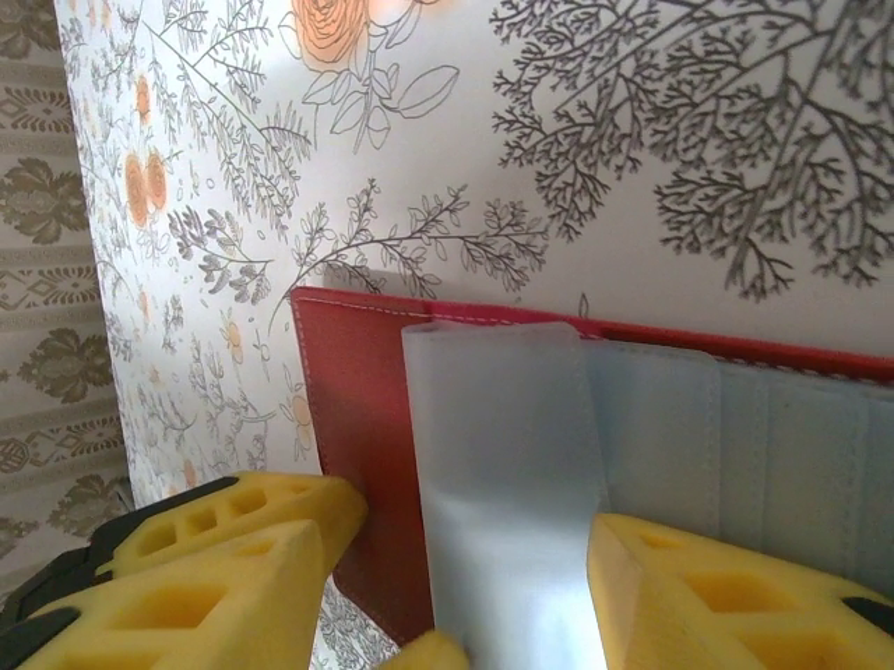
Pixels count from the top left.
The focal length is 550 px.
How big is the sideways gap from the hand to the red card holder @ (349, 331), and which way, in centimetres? left 3
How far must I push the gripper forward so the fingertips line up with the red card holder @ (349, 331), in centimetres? 7
